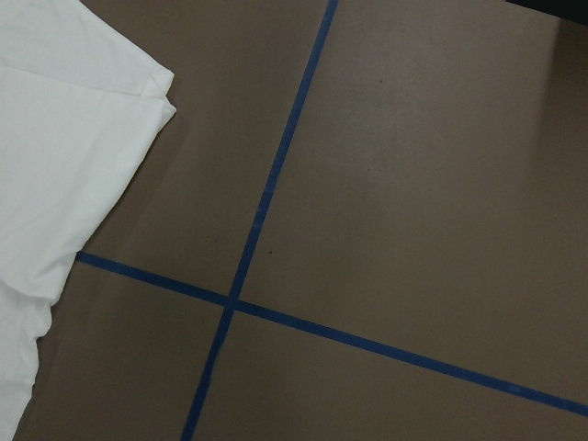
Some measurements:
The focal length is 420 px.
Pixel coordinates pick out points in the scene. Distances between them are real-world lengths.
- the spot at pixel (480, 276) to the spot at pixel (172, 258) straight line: 30.1 cm
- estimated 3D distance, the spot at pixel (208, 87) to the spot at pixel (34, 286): 25.1 cm
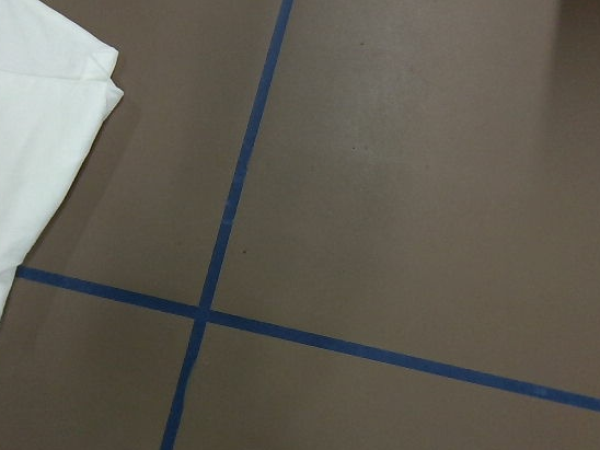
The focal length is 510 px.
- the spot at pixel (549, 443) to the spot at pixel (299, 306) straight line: 22.6 cm
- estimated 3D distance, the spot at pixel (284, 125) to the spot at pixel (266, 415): 24.2 cm
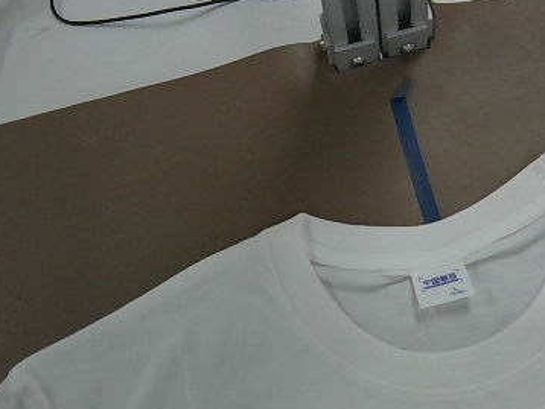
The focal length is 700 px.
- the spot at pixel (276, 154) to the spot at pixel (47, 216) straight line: 14.9 cm
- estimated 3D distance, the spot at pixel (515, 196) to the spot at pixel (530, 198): 0.9 cm
